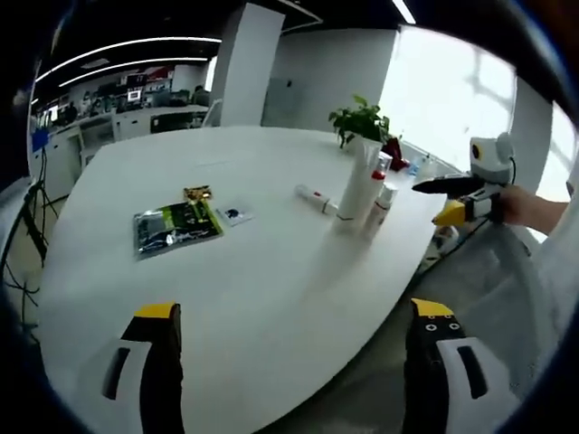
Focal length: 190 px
Next, the distance between the potted plant seen at (360,118) and the small dark sachet seen at (237,216).
[1] 9.0 inches [2] 17.9 inches [3] 4.5 inches [4] 35.4 inches
Answer:
[4]
I'm checking: the green foil packet seen at (177,225) further than 19 inches from the camera?
[1] No [2] Yes
Answer:
[1]
The small dark sachet seen at (237,216) — depth?
[1] 14.0 inches [2] 61.1 inches [3] 29.2 inches [4] 127.5 inches
Answer:
[1]
How far is the white table seen at (270,271) to the gold sachet seen at (196,193)?
[1] 10.0 inches [2] 5.7 inches
Answer:
[1]
Between the small white tube seen at (317,198) and the green foil packet seen at (177,225), what's the distance?
[1] 11.5 inches [2] 17.7 inches
Answer:
[1]
How much farther away does the potted plant seen at (360,118) sit than the gold sachet seen at (196,193)?
[1] 20.4 inches [2] 9.6 inches
Answer:
[1]
Checking: how far is the white table seen at (270,271) from my camera right now?
[1] 7.1 inches [2] 15.7 inches [3] 10.5 inches [4] 23.3 inches
Answer:
[3]
